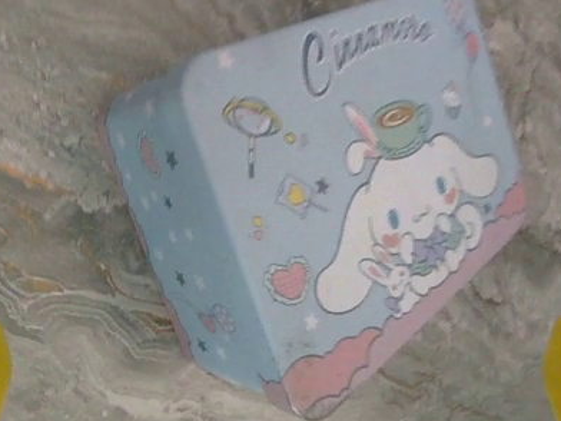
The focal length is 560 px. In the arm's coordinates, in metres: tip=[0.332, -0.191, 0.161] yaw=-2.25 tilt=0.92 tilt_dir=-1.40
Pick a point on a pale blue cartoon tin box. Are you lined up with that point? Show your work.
Pale blue cartoon tin box: at (319, 172)
Where the gripper would land if lowered vertically: (8, 289)
Gap right in the picture ~ 0.081 m
Gap up in the picture ~ 0.041 m
Picture right, in the arm's axes = (cos(yaw), sin(yaw)) = (cos(-2.25), sin(-2.25)) = (-0.628, -0.778)
Picture up, in the arm's axes = (-sin(yaw), cos(yaw)) = (0.778, -0.628)
Move = gap right * picture right + gap up * picture up = 0.081 * (-0.628, -0.778) + 0.041 * (0.778, -0.628) = (-0.019, -0.089) m
Goal = tip + move = (0.332, -0.191) + (-0.019, -0.089) = (0.313, -0.280) m
Distance to move = sqrt((-0.019)**2 + (-0.089)**2) = 0.091 m
Lined up (within 0.02 m)? 0.091 >= 0.02, so no
